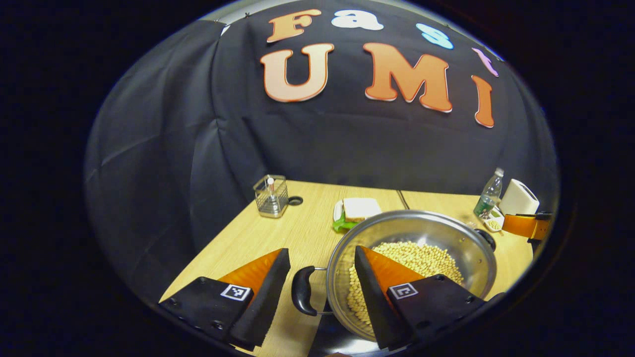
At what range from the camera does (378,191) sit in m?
0.600

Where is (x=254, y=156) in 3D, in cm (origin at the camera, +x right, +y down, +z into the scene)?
(-31.4, -12.8, 73.9)

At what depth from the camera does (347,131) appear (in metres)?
0.576

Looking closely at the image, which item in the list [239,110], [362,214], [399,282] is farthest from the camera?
[239,110]

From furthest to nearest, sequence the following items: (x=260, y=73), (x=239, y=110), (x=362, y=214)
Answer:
(x=239, y=110)
(x=260, y=73)
(x=362, y=214)

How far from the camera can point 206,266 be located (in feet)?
0.851

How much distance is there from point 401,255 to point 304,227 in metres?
0.272

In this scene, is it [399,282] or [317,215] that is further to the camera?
[317,215]

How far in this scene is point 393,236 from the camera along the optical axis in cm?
27.3

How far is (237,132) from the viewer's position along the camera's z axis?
654 mm

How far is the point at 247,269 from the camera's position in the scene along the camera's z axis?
9.4 centimetres

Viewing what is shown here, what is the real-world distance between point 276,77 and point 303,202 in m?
0.566

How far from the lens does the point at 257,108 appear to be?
593mm

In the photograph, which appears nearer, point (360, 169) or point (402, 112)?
point (402, 112)

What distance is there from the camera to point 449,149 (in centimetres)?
48.5

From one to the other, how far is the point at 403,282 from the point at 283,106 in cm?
67.1

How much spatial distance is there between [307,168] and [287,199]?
241mm

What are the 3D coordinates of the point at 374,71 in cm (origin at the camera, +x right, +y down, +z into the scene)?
(19.9, -43.0, 40.3)

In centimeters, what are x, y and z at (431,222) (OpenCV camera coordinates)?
(22.9, 9.8, 24.8)

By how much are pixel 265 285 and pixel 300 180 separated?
704 mm

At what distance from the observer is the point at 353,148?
0.610 meters

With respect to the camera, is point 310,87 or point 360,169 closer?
point 310,87

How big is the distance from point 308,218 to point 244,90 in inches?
25.93
